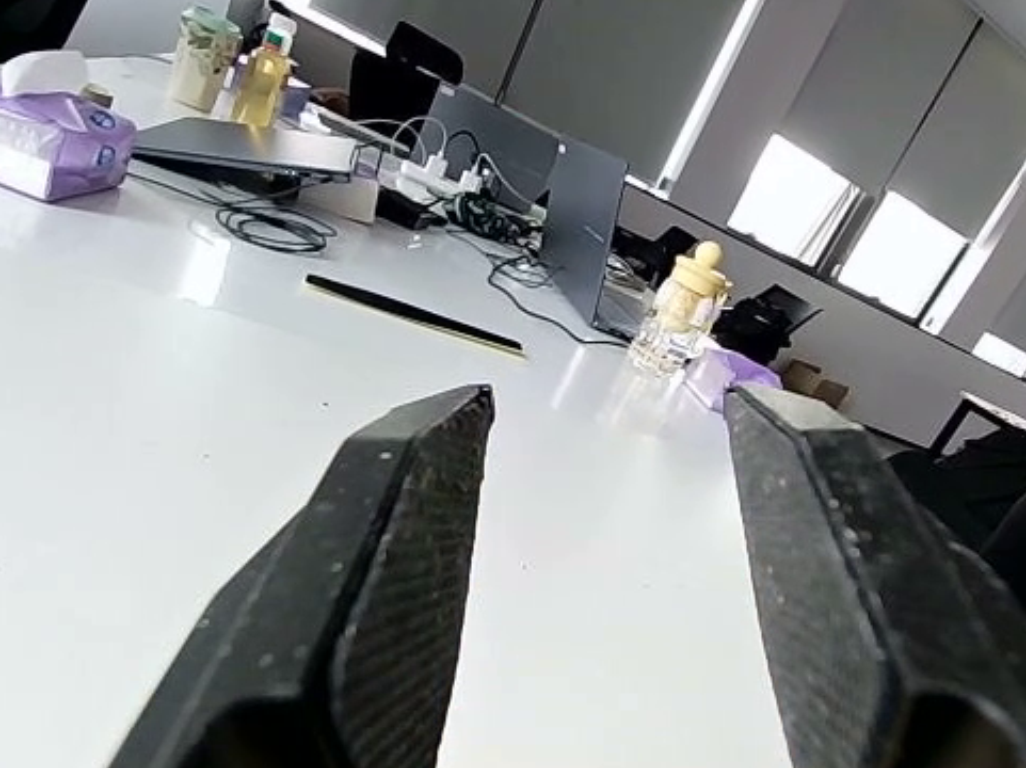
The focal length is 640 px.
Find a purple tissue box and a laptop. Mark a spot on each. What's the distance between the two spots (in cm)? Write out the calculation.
Purple tissue box: pixel (41, 146), depth ≈ 47.9 cm
Laptop: pixel (591, 178), depth ≈ 96.2 cm
Difference across the image ≈ 42.2 cm
Depth difference = 96.2 - 47.9 = 48.3 cm
Distance = sqrt(difference across the image^2 + depth difference^2) = sqrt(42.2^2 + 48.3^2) = 64.1 cm
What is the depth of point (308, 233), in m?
0.717
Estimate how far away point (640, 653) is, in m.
0.334
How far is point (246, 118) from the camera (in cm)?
104.4
